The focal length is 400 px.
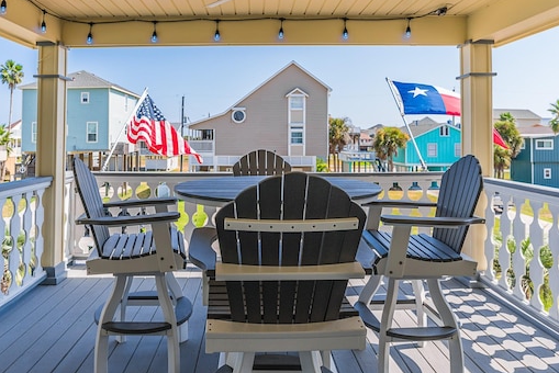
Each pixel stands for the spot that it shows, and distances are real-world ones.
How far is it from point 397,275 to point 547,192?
1.44 metres

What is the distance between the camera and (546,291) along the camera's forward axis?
308cm

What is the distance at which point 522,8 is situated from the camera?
9.71 ft

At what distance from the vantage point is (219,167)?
4888 mm

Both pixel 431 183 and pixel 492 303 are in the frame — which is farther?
pixel 431 183

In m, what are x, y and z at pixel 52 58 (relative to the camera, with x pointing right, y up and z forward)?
(-2.06, 1.16, 3.58)

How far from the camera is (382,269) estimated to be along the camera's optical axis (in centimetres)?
195

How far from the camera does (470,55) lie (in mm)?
3600

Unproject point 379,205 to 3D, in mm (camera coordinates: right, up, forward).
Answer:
(628, -119, 2527)

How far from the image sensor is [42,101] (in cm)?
358

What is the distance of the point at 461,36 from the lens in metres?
3.68

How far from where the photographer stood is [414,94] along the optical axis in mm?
4480

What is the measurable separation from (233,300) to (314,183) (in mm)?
481

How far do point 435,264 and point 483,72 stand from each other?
2.37m

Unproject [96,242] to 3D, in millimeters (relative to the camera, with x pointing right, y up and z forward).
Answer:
(-953, -292, 2096)

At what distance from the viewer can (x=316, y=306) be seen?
139cm

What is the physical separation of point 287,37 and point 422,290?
2.47 meters

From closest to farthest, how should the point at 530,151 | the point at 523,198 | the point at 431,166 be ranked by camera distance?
the point at 523,198 → the point at 530,151 → the point at 431,166

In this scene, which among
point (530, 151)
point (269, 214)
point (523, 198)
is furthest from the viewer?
point (530, 151)

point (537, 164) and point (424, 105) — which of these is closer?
point (537, 164)

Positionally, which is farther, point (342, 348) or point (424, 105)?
point (424, 105)

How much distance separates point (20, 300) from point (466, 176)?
3378mm

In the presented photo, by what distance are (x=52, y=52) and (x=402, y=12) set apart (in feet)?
10.5
